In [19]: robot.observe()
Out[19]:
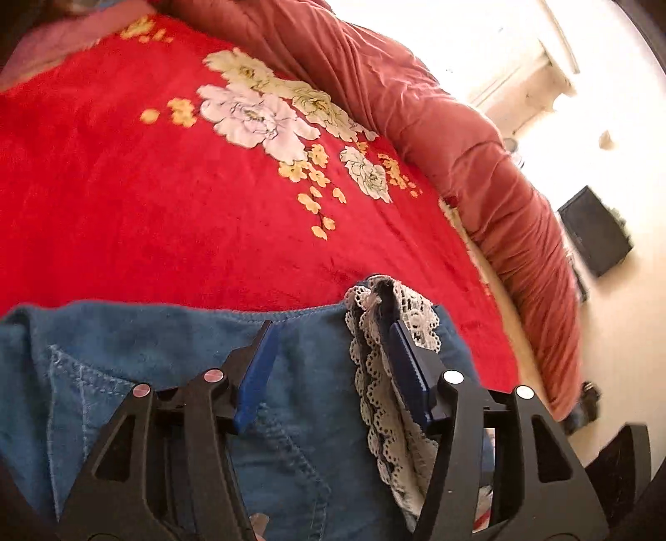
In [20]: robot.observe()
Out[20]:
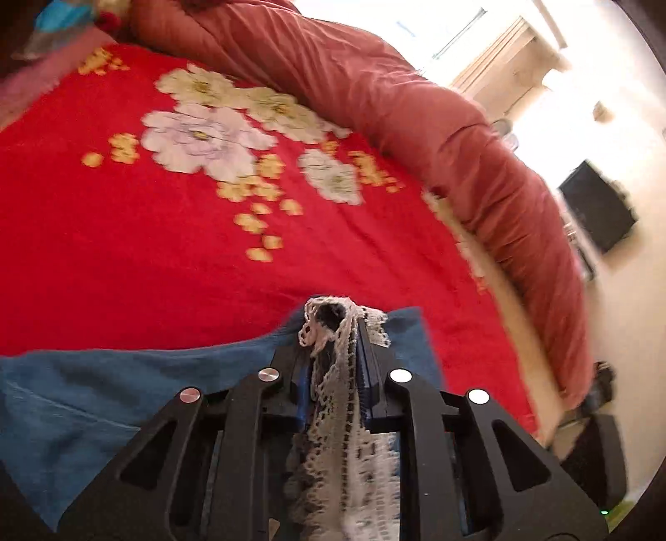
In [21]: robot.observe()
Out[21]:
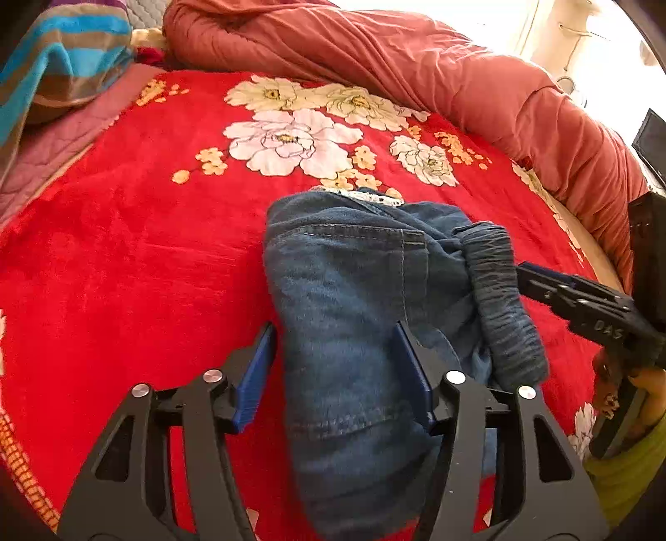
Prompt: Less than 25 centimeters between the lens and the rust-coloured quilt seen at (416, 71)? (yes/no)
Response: No

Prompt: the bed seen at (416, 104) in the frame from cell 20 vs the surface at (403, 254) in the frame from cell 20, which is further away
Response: The bed seen at (416, 104) in the frame from cell 20

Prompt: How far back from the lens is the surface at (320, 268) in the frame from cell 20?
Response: About 22.7 centimeters

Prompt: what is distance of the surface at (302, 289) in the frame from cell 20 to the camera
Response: About 20.1 centimeters

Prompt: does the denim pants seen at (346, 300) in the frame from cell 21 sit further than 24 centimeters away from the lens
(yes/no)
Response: No

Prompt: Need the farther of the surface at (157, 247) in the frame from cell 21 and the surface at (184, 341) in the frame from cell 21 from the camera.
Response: The surface at (157, 247) in the frame from cell 21

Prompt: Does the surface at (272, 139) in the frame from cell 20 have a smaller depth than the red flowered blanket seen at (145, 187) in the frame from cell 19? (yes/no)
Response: No

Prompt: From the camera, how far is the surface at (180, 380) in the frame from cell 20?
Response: About 10.4 centimeters

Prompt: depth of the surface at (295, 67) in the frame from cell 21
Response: About 40.4 centimeters

